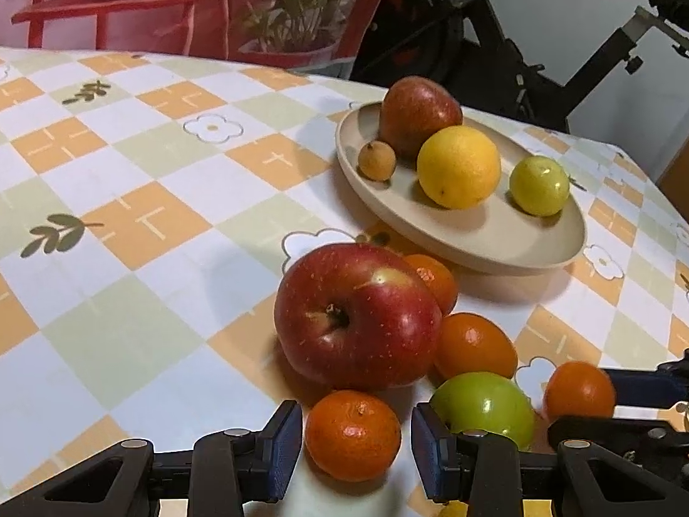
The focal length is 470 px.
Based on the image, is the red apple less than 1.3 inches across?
no
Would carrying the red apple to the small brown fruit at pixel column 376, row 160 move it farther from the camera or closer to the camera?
farther
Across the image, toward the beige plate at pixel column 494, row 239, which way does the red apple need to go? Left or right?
right
